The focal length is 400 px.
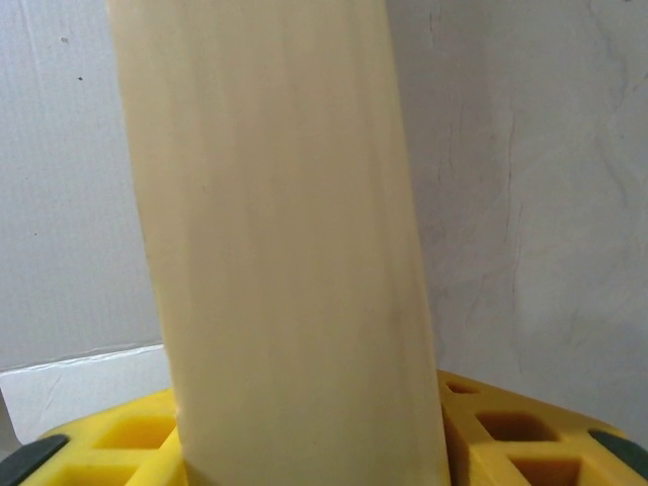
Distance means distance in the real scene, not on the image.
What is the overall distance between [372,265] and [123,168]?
173mm

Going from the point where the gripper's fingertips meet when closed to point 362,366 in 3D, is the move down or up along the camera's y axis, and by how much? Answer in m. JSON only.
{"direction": "up", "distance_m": 0.017}

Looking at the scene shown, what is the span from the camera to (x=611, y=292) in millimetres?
207

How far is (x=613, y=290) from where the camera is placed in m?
0.207

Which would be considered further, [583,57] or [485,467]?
[583,57]

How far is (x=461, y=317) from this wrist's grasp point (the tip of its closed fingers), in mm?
133

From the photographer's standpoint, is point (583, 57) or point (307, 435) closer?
point (307, 435)

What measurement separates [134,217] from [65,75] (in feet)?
0.244

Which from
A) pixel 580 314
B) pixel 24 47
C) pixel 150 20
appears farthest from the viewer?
pixel 580 314

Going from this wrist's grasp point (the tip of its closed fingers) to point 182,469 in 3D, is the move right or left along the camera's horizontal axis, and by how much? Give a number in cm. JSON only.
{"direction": "left", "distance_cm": 2.2}

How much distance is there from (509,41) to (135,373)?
0.251 metres

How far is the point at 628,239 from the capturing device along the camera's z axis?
0.206 m

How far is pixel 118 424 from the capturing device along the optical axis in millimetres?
70

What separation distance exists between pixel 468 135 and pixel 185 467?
190 mm

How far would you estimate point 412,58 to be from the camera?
7.69 inches

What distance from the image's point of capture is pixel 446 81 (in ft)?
0.645

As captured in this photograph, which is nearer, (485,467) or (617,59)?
(485,467)

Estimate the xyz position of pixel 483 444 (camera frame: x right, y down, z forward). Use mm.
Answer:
(25, 31, 60)

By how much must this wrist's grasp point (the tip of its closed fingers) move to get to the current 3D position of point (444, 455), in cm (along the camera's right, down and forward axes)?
(1.8, -0.2, -3.0)

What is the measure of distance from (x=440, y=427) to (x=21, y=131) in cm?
22.3

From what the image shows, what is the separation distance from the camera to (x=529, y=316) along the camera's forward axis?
20.6 centimetres

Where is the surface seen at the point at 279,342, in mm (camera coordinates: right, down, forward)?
(-6, 14, 58)

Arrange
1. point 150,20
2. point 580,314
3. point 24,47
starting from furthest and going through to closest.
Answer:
point 580,314 > point 24,47 > point 150,20

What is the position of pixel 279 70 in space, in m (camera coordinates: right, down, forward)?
(-0.006, -0.025, 0.057)

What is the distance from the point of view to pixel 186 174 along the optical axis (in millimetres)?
56

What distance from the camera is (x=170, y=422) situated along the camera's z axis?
0.070m

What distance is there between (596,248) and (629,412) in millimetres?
91
